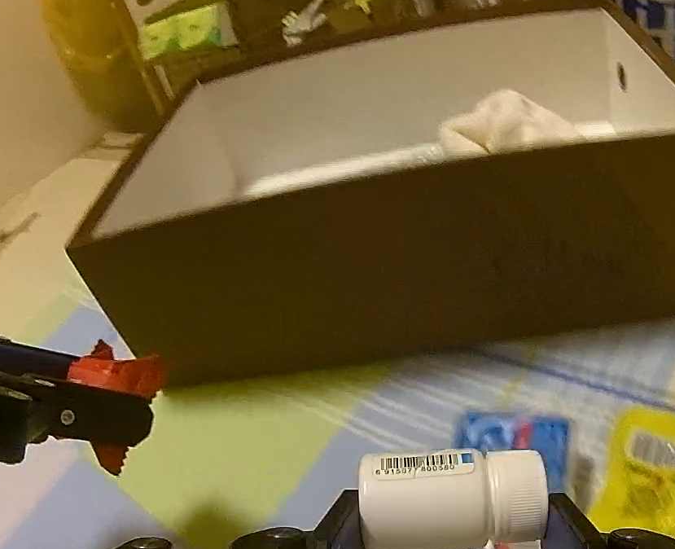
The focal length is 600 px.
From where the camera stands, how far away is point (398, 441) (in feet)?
0.97

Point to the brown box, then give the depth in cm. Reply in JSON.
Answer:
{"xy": [424, 278], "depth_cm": 29.9}

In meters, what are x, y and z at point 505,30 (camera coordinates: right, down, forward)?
(0.123, -0.196, 0.440)

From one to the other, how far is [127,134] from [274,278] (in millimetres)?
1582

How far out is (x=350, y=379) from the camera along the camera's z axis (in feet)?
1.11

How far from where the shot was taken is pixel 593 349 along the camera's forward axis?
11.87 inches

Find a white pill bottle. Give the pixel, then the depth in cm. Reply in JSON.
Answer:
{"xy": [453, 502], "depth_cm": 12.2}

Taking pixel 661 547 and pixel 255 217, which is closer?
pixel 661 547

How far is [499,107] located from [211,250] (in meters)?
0.22

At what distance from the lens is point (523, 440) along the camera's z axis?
239mm

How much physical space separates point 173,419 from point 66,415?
179 millimetres

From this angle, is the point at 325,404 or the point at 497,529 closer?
the point at 497,529

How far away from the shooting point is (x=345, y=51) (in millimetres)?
468

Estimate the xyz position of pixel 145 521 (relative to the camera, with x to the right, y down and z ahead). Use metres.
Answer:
(-0.108, 0.127, 0.298)

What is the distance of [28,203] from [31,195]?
0.05 m

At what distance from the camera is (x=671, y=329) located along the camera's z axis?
295 mm

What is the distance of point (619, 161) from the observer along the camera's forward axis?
0.24 m

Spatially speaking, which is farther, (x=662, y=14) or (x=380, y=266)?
(x=662, y=14)

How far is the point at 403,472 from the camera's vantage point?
129 mm
